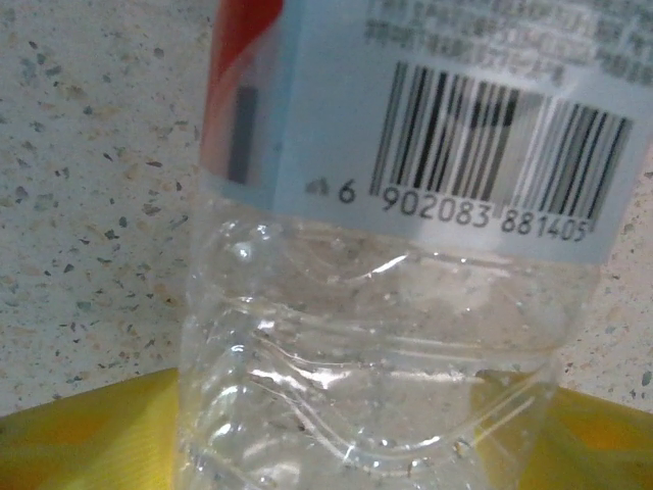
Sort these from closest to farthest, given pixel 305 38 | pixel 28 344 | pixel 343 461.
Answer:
pixel 305 38
pixel 28 344
pixel 343 461

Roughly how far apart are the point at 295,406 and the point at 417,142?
0.087 m

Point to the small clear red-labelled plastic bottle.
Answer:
(408,305)

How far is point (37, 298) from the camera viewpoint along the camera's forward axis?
10.3 centimetres

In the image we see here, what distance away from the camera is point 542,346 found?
4.94 inches

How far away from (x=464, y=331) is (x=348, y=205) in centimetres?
5.7

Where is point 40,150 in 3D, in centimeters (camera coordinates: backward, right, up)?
(-9.3, -6.8, 2.2)

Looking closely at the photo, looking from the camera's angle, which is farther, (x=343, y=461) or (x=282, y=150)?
(x=343, y=461)

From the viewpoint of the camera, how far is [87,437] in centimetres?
6.2

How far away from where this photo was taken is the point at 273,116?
93 millimetres

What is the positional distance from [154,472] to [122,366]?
46mm

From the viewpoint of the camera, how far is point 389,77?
3.49 inches

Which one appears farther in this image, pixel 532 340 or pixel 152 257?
pixel 532 340

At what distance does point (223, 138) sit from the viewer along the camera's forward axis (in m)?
0.097

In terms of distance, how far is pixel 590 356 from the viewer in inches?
4.95

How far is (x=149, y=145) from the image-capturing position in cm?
9.5

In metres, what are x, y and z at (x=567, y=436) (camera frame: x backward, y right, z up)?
(-0.061, 0.038, -0.030)
